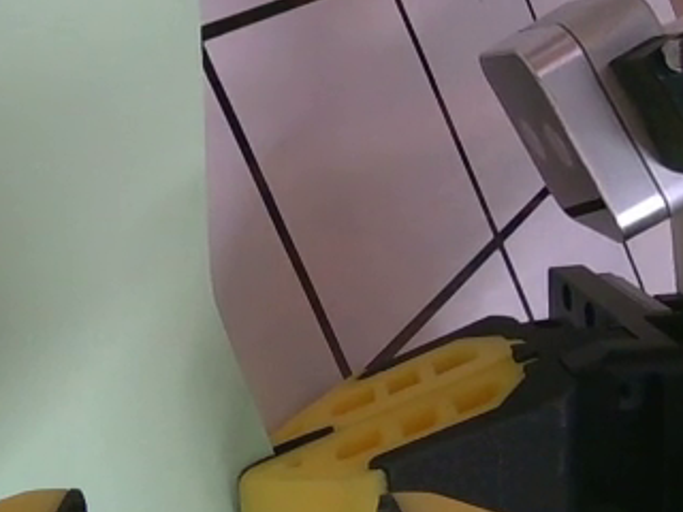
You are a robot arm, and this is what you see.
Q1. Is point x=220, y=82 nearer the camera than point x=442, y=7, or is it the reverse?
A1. point x=220, y=82

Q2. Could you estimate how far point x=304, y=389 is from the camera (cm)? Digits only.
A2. 21.2

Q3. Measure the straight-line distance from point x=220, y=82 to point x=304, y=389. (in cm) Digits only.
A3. 8.0

